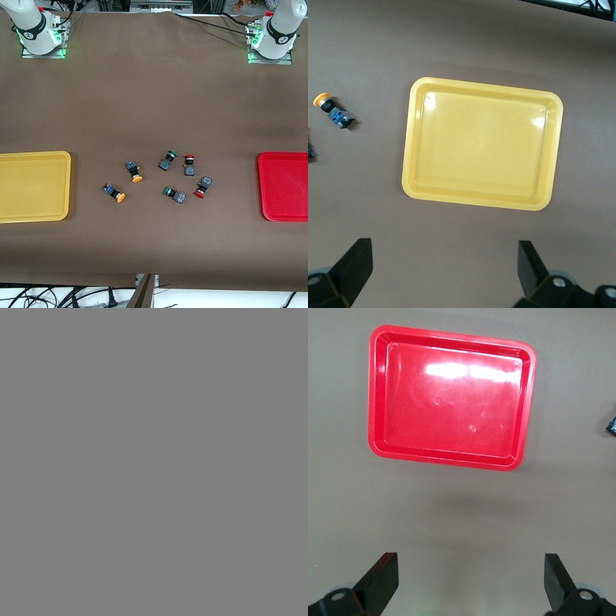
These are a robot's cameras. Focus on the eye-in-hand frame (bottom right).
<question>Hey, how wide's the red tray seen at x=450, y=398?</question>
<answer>Looks like 33.2 cm.</answer>
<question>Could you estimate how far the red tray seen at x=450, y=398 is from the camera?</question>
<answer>Somewhere near 53.3 cm.</answer>
